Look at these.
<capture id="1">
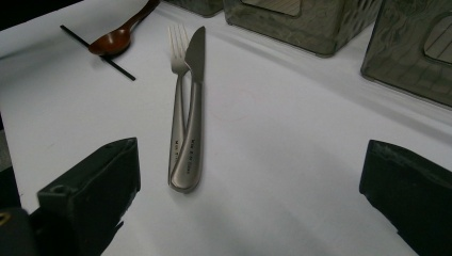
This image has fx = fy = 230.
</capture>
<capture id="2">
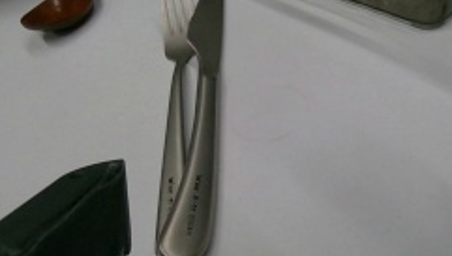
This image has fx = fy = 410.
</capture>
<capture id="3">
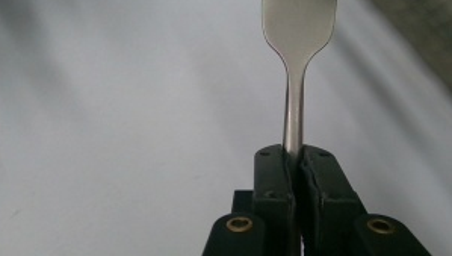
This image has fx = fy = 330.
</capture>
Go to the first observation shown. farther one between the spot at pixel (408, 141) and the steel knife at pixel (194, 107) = The steel knife at pixel (194, 107)
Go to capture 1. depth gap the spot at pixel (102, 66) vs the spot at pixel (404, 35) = 4.7 inches
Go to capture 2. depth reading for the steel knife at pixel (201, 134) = 7.7 inches
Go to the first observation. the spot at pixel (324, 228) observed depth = 4.9 inches
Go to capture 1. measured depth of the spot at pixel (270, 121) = 7.0 inches
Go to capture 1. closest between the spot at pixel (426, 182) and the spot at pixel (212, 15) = The spot at pixel (426, 182)
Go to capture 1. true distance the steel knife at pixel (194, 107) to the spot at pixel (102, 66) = 6.1 inches
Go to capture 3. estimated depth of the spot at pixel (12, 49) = 9.2 inches
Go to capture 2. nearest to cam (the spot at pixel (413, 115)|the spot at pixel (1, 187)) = The spot at pixel (413, 115)
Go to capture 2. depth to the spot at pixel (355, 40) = 8.7 inches
